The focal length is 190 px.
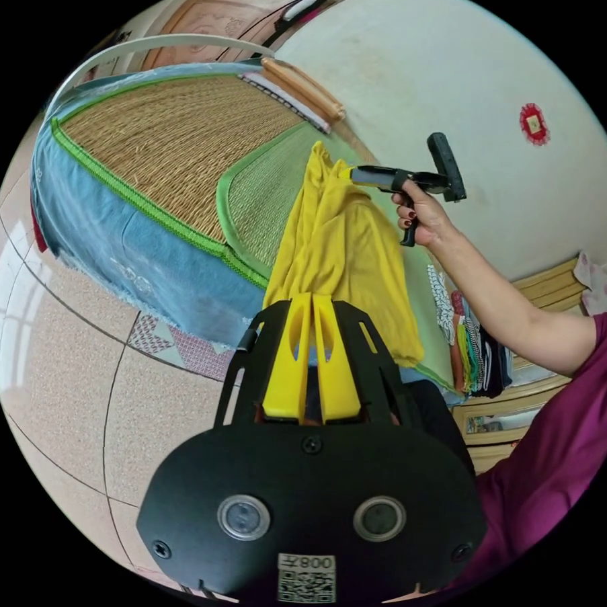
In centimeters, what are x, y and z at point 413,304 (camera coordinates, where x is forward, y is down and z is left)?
(57.2, 0.5, -37.2)

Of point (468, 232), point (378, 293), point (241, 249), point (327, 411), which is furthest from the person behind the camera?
point (468, 232)

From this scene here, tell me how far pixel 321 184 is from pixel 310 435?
395mm

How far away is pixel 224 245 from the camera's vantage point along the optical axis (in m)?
0.190

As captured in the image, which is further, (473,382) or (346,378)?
(473,382)

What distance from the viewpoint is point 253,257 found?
8.38 inches

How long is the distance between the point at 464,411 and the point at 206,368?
218.5 centimetres

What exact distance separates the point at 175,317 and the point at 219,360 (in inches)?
17.18

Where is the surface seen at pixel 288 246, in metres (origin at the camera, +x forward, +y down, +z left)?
(0.238, -0.074, 0.020)

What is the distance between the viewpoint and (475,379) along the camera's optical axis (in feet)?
2.380

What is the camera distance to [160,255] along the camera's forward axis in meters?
0.172

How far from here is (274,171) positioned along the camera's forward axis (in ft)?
0.925

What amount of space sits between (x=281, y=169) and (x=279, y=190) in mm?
67

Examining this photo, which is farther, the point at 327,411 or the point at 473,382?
the point at 473,382

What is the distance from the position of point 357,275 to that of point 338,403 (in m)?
0.291

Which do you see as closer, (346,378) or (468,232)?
(346,378)

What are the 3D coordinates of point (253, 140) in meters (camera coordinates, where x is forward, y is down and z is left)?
(0.275, -0.313, 0.101)

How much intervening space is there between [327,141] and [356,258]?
1.651ft

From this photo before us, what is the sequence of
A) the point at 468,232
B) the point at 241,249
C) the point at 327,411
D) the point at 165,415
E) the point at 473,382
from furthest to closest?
the point at 468,232 > the point at 473,382 > the point at 165,415 > the point at 241,249 > the point at 327,411

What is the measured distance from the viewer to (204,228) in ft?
0.590

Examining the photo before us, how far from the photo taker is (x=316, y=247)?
0.260 meters

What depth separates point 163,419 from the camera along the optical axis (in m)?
0.517

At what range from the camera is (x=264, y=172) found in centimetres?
26.5
